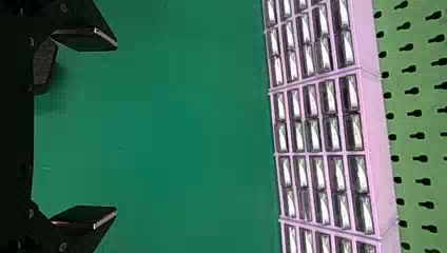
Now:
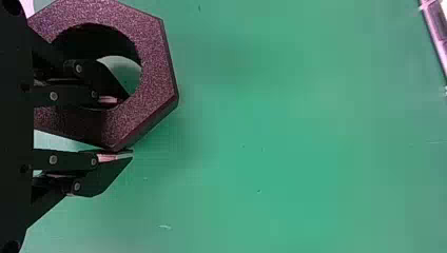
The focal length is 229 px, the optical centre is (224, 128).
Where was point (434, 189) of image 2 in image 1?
[244, 151]
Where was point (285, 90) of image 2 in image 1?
[149, 81]
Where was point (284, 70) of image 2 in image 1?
[150, 67]
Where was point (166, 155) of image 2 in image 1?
[48, 121]
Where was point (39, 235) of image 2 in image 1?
out of view
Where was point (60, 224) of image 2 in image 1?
out of view
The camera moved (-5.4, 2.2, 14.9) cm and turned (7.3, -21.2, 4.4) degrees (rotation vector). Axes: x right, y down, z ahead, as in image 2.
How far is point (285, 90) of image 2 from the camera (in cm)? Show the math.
Same point in image 1: (149, 81)
Lens distortion: small
With the camera's turn undone = (149, 81) rotated by (-7.3, 21.2, -4.4) degrees = (235, 115)
Shift in x = 235 - 285 = -50 px
Pixels from centre = 235 - 224 = 11 px
Depth = (focal length × move right - pixels from centre × move ahead) / shift = (229 × (-5.4) - 11 × 14.9) / (-50) = (-1236.6 - 163.9) / (-50) = -1400.5 / (-50) = 28.0 cm
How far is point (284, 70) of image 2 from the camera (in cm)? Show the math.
Same point in image 1: (150, 67)
Lens distortion: small
With the camera's turn undone = (150, 67) rotated by (-7.3, 21.2, -4.4) degrees = (235, 102)
Shift in x = 235 - 284 = -49 px
Pixels from centre = 235 - 224 = 11 px
Depth = (focal length × move right - pixels from centre × move ahead) / shift = (229 × (-5.4) - 11 × 14.9) / (-49) = (-1236.6 - 163.9) / (-49) = -1400.5 / (-49) = 28.6 cm
